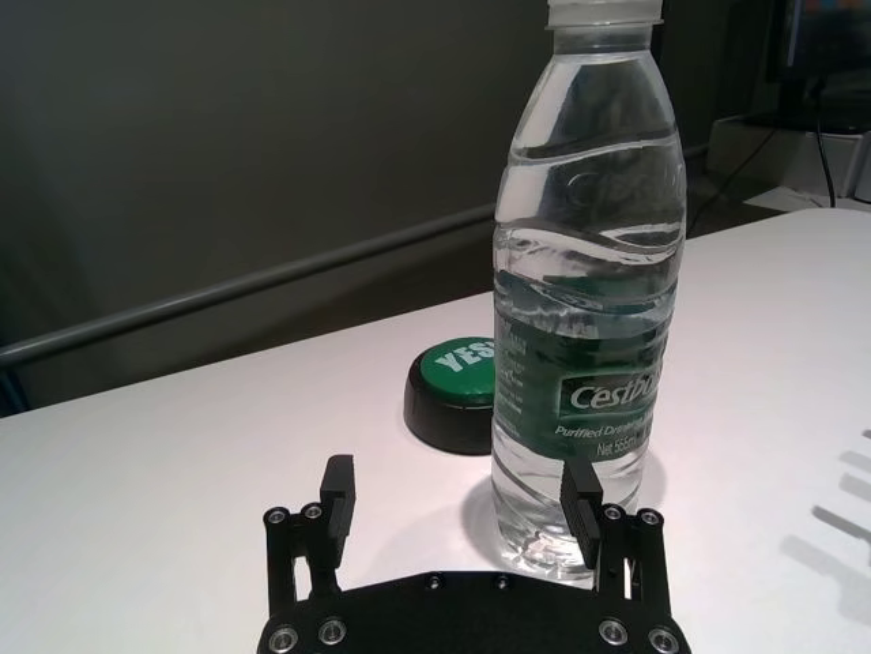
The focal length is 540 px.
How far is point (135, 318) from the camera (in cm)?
59.2
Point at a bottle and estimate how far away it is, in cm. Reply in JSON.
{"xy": [591, 210], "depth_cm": 16.3}
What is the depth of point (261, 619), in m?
0.222
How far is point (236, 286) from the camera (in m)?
0.649
